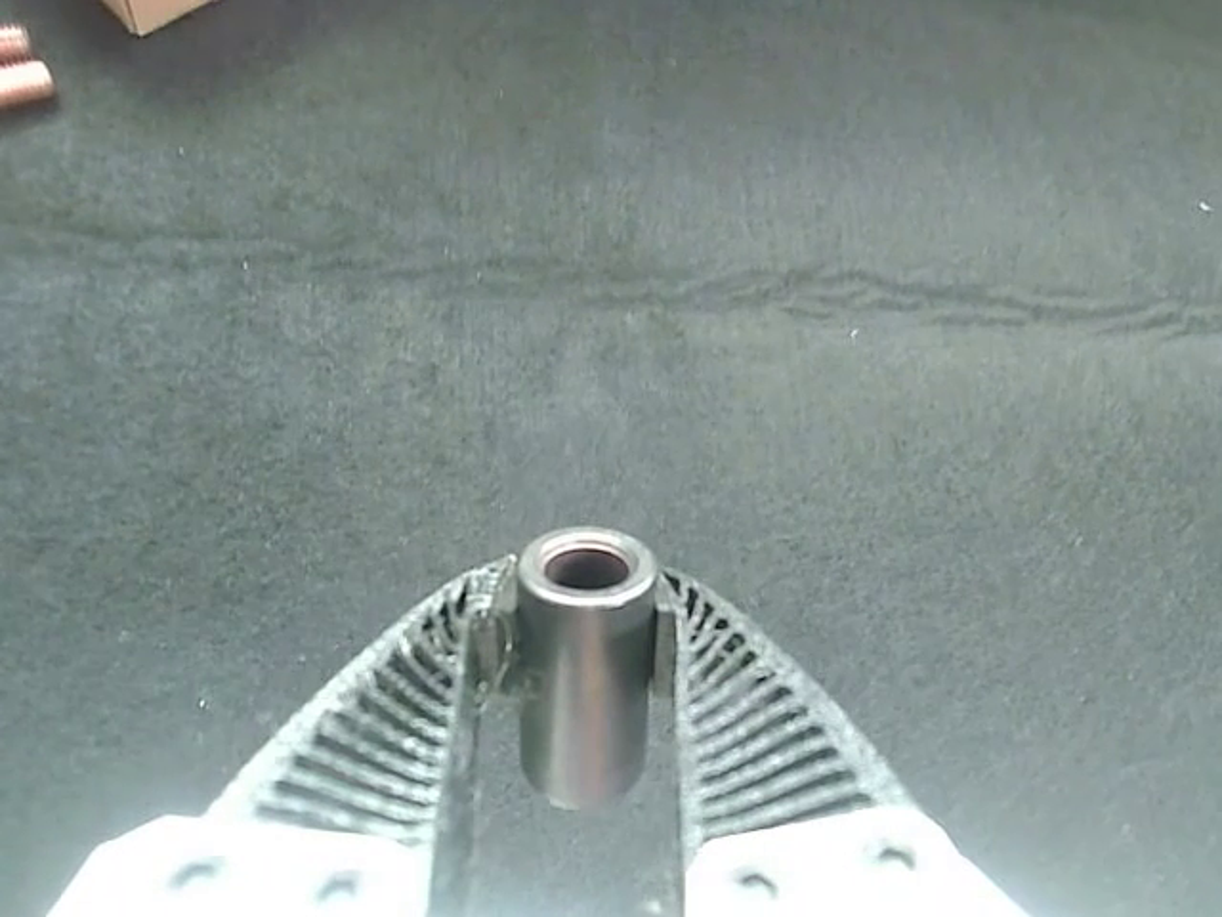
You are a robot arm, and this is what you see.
I need the width of the single sleeve. (in cm) Number only.
2.1
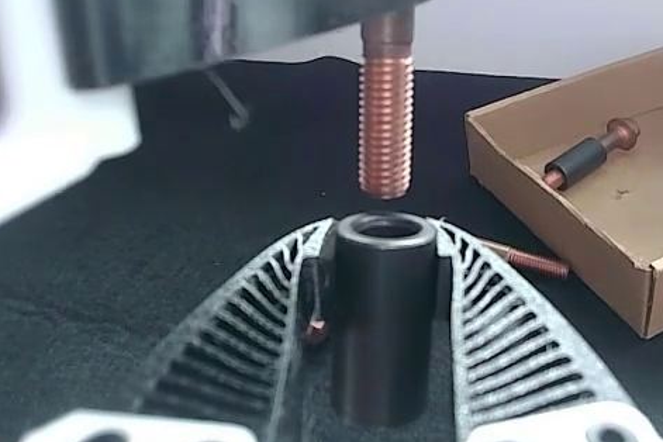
I need the width of the black sleeve. (in cm) Number only.
1.9
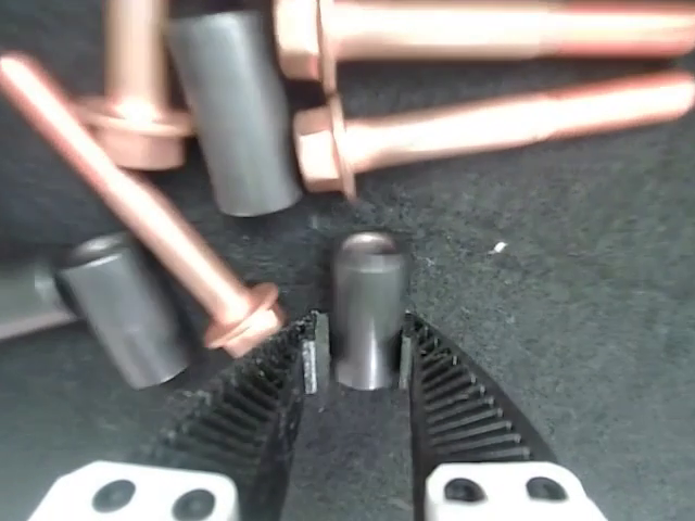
I need the width of the short dark grey metal sleeve. (in cm) Number only.
1.8
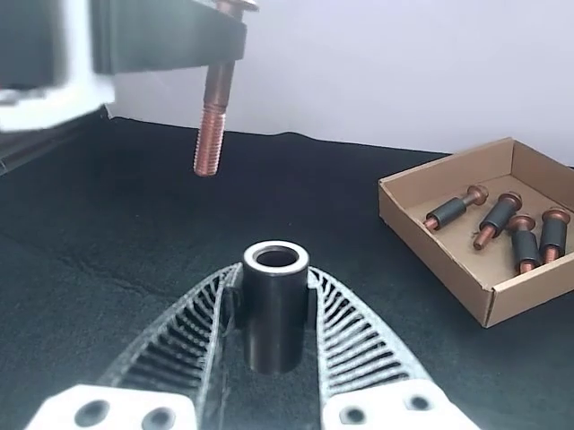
I need the width of the black cylindrical sleeve. (in cm) Number only.
2.1
